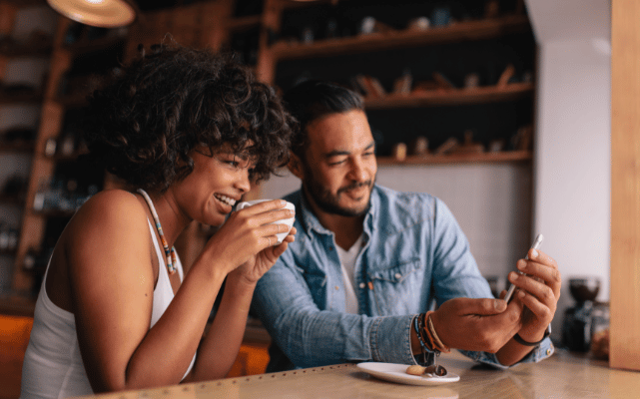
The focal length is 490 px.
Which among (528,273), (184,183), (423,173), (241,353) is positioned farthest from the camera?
(423,173)

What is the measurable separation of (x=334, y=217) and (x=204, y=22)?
3.28 meters

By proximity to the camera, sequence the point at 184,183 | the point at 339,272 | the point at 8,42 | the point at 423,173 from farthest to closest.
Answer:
the point at 8,42
the point at 423,173
the point at 339,272
the point at 184,183

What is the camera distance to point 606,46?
312cm

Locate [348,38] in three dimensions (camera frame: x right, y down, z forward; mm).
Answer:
(233, -1297, 3953)

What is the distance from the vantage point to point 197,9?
438 centimetres

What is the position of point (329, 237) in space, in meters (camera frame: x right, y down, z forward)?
(0.03, 0.13, 1.60)

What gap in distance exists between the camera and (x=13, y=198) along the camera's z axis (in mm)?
5027

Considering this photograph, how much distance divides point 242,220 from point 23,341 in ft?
8.21

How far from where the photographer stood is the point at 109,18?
2699mm

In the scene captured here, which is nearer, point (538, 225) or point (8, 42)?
point (538, 225)

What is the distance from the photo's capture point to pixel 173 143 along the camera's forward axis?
122 centimetres

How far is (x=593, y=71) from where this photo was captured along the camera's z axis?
10.4 feet

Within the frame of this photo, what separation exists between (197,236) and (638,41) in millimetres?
3362

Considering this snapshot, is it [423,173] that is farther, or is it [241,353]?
[423,173]

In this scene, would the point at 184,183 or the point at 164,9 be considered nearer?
the point at 184,183

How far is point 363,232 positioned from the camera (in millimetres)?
1596

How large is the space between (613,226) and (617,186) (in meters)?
0.11

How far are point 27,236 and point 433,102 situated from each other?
4069 mm

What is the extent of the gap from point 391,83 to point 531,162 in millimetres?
1264

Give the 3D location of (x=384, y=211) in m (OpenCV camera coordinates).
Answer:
(0.22, 0.04, 1.66)

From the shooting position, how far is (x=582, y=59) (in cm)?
320

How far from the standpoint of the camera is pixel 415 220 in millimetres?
1597
